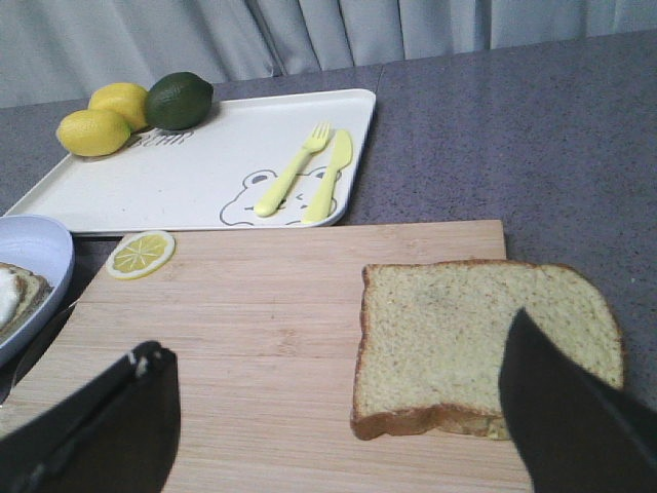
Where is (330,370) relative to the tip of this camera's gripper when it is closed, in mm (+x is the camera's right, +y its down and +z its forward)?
(0, 51, 194)

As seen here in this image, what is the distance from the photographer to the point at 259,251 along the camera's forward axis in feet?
1.34

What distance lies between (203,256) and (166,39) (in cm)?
46.1

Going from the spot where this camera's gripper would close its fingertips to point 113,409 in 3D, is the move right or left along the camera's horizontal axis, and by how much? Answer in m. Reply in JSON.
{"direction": "left", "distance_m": 0.040}

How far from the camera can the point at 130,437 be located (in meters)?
0.10

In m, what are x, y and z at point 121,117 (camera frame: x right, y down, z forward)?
(-0.253, -0.145, 0.633)

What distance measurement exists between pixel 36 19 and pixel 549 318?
818 millimetres

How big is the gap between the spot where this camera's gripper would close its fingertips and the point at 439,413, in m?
0.17

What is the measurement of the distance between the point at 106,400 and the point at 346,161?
437 millimetres

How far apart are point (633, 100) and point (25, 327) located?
578 mm

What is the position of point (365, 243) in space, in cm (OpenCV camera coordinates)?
(3.2, 0.7, 39.3)

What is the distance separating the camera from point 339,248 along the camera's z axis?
395 millimetres

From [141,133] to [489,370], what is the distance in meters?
0.55

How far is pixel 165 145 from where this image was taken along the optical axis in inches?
24.48

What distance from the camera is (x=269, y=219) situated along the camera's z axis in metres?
0.46

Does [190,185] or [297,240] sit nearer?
[297,240]

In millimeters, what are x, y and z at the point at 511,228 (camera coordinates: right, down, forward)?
(147, -5, 399)

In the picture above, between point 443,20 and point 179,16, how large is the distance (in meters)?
0.36

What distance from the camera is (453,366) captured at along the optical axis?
27.6cm

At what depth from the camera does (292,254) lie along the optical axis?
40.0 centimetres

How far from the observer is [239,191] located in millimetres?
509

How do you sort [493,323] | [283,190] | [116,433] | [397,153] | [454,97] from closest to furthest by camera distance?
[116,433], [493,323], [283,190], [397,153], [454,97]

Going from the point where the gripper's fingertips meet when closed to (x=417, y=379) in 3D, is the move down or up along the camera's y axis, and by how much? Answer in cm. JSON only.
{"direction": "down", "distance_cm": 4.6}

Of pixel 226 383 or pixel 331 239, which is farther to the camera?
pixel 331 239

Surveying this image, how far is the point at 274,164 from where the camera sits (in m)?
0.54

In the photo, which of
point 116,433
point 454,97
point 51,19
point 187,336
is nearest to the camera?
point 116,433

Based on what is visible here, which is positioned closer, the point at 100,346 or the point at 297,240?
the point at 100,346
